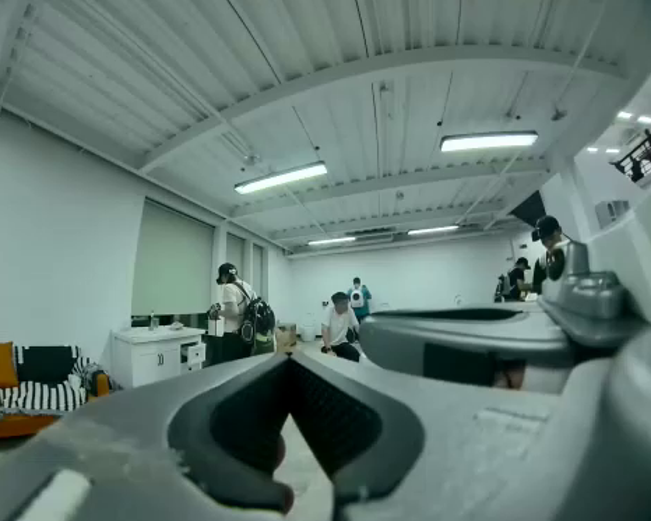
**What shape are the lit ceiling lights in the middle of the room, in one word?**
Rectangular

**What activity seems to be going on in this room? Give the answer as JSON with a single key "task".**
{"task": "Several people, some wearing backpacks, seem to be working around a room with hand-held grippers, perhaps recording handling tasks."}

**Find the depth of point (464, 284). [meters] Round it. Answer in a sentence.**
The depth is 4.6 meters.

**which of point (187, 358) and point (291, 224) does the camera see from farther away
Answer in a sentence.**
Point (291, 224) lies farther out.

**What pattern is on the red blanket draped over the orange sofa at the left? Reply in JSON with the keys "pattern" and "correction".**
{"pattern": "stripes", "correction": "The blanket is black and white, not red."}

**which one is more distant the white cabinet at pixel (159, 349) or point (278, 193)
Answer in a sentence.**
Point (278, 193) is more distant.

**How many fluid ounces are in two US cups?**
16 fluid ounces

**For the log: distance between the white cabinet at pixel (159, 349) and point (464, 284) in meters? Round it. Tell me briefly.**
Roughly 5.7 meters in a straight line.

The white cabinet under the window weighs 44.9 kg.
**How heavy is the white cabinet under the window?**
The white cabinet weighs 44.9 kg.

